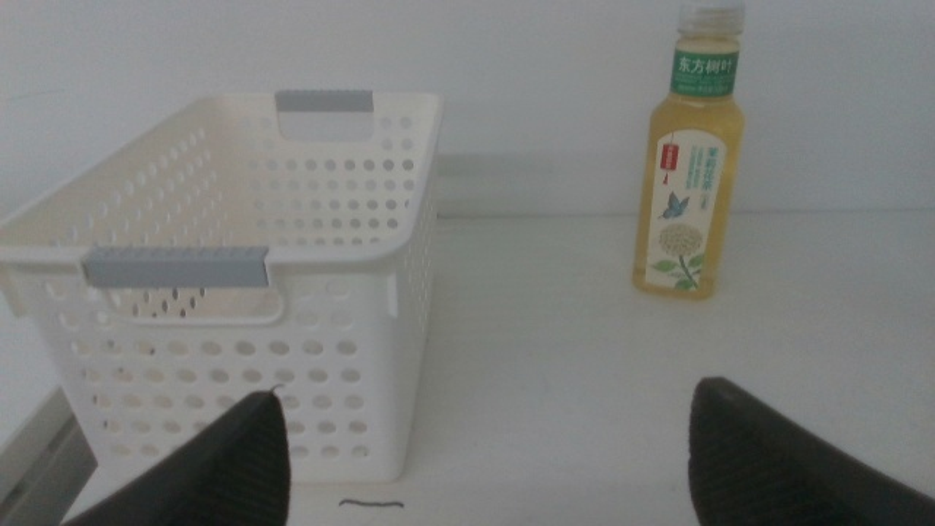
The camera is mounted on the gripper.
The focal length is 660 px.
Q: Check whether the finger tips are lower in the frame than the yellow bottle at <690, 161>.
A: yes
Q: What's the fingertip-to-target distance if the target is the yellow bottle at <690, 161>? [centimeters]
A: 37.2 centimeters
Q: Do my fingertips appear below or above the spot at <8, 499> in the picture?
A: above
